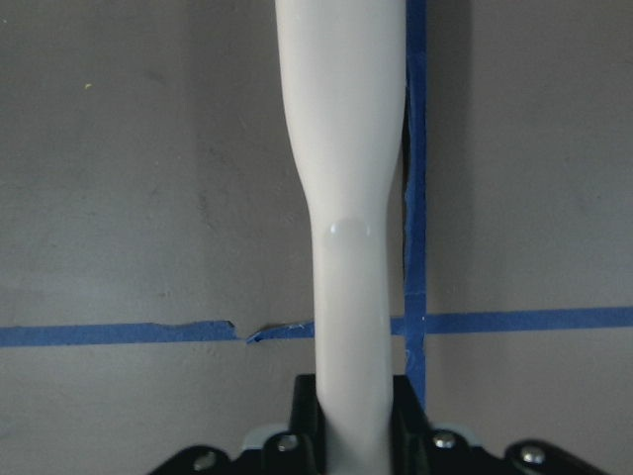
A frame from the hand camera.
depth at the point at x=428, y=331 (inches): 8.4
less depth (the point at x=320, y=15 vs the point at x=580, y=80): point at x=320, y=15
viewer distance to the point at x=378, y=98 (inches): 5.8
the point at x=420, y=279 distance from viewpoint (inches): 8.2
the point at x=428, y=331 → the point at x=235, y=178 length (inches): 4.4
